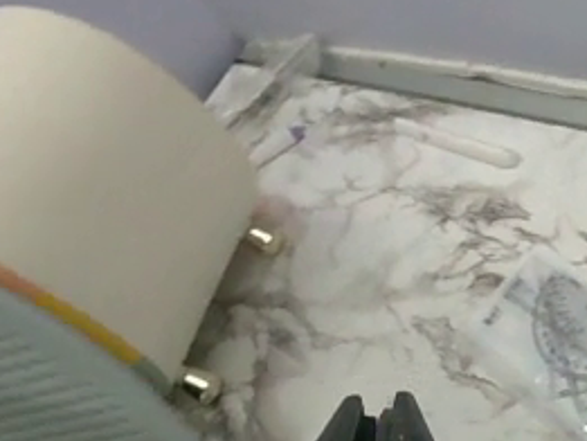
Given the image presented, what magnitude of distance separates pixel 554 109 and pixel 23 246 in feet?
1.17

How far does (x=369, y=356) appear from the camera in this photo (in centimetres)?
58.0

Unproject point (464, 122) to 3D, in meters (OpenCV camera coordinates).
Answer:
(0.128, -0.072, 0.654)

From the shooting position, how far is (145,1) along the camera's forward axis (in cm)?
91.3

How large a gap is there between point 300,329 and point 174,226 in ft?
0.38

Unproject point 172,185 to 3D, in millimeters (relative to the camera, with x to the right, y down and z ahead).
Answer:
(-77, -21, 594)

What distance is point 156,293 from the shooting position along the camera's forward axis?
1.914ft

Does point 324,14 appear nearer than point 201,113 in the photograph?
No

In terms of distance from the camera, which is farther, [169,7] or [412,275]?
[169,7]

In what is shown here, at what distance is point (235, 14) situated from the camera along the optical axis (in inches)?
36.56

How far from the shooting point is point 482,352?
0.52 metres

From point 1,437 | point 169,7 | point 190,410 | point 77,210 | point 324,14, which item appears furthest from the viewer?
point 169,7

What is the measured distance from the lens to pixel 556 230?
21.34 inches

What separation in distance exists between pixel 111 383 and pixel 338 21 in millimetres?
626

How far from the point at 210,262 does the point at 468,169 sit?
19.3 centimetres

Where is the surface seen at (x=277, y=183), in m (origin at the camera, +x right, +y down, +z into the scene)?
(-0.011, -0.030, 0.757)

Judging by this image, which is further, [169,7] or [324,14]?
[169,7]

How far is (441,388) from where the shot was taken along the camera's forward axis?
0.53m

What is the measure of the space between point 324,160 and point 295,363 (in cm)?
18.9

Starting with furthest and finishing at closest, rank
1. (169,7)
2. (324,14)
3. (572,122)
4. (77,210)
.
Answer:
(169,7)
(324,14)
(572,122)
(77,210)

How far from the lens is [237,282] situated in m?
0.71

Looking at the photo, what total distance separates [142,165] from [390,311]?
185mm

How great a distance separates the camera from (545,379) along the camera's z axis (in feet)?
1.58
